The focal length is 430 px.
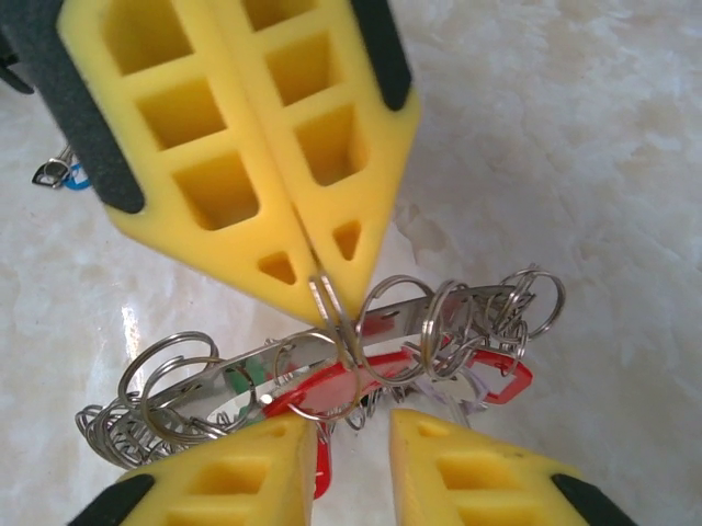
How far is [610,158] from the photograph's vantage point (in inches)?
12.44

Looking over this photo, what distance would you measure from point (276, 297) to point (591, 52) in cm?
40.9

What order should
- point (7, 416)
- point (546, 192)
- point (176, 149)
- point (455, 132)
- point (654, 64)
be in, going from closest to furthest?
point (176, 149), point (7, 416), point (546, 192), point (455, 132), point (654, 64)

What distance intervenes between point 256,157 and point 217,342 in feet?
0.697

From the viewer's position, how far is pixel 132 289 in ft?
0.885

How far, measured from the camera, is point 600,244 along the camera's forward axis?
0.939 ft

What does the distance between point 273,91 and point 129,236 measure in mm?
30

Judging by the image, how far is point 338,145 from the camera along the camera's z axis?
7.6 centimetres

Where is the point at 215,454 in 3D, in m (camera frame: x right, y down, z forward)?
(-0.023, 0.031, 0.071)

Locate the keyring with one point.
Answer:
[328, 373]

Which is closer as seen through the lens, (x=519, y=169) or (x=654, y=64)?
(x=519, y=169)

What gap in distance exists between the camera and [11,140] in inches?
12.50

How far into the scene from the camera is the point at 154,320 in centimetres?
26.2

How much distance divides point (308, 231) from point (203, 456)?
4.1 cm

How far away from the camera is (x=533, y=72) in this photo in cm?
35.1

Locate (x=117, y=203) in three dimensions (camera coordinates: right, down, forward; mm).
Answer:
(-33, -9, 61)

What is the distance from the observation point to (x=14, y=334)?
257 millimetres

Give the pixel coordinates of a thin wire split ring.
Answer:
[336,311]

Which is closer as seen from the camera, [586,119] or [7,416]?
[7,416]
